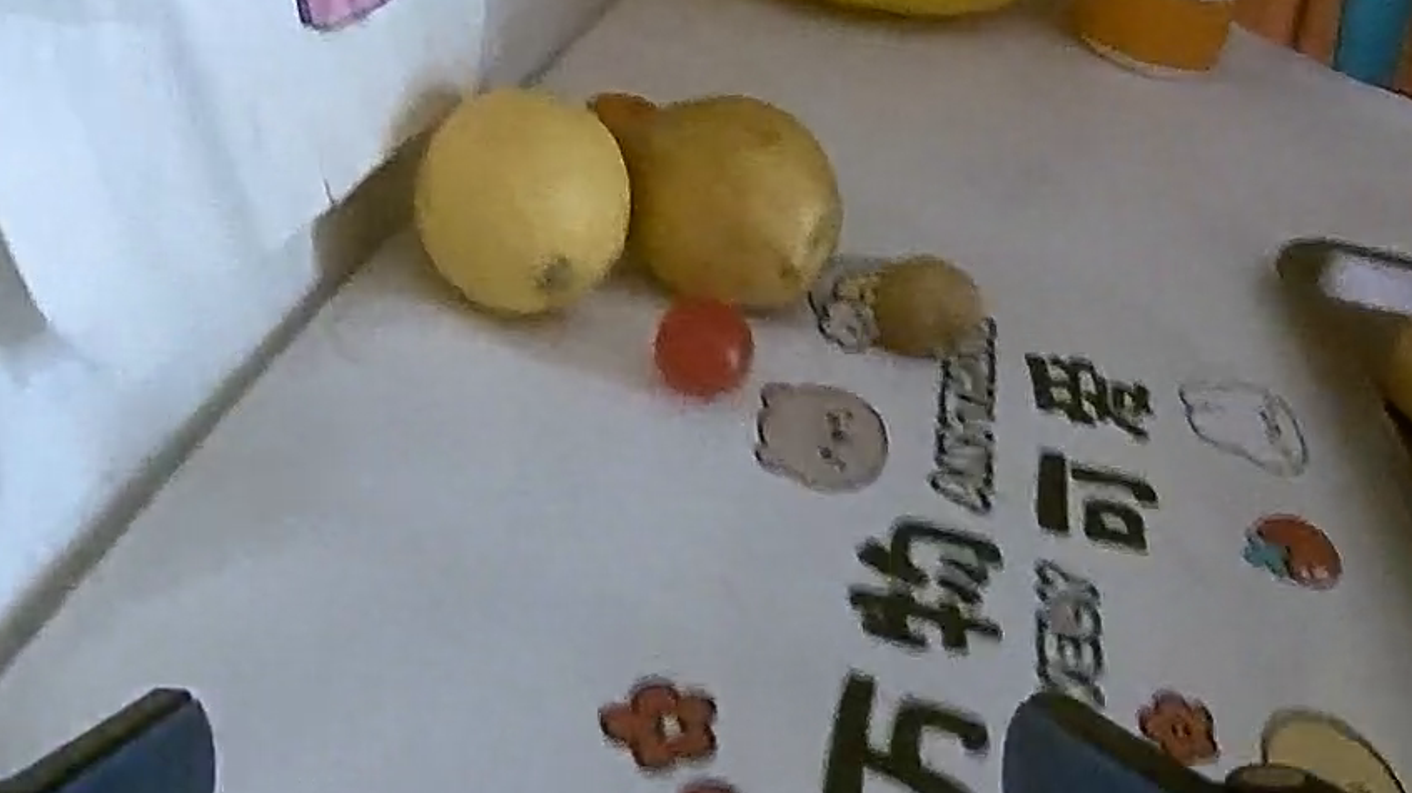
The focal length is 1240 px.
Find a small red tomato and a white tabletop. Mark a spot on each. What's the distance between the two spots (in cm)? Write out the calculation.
Small red tomato: pixel (705, 348), depth ~ 30.0 cm
White tabletop: pixel (431, 581), depth ~ 24.8 cm
Offset across the image ~ 7.7 cm
Depth offset = 30.0 - 24.8 = 5.2 cm
Distance = sqrt(offset across the image**2 + depth offset**2) = sqrt(7.7**2 + 5.2**2) = 9.3 cm
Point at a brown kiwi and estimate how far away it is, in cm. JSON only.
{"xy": [932, 303], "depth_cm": 32.1}
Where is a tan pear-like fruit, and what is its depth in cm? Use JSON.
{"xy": [736, 199], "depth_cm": 31.0}
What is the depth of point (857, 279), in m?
0.361
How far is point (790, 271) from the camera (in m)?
0.314
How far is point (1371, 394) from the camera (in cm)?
33.6
